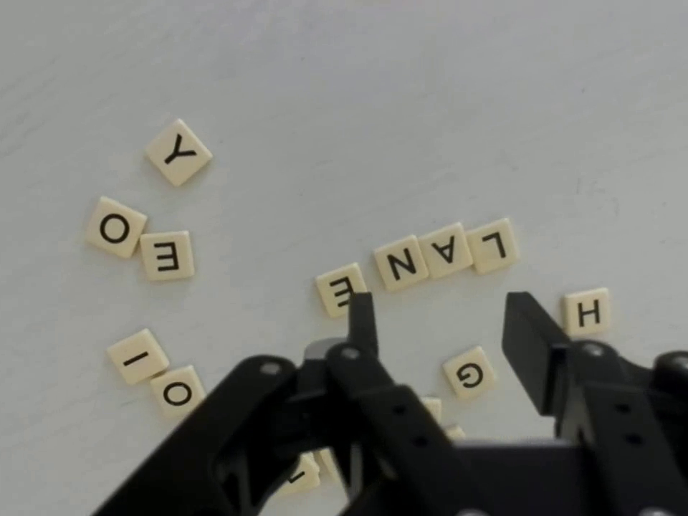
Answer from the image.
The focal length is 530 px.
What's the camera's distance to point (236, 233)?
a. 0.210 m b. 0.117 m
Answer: a
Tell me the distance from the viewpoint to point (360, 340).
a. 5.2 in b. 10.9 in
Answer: a
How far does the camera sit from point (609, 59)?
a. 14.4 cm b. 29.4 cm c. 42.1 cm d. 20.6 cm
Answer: d
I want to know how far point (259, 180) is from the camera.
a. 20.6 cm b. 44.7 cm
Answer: a
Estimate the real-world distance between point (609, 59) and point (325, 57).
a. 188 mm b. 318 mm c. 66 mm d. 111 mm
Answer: d
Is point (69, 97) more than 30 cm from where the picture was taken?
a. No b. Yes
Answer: a
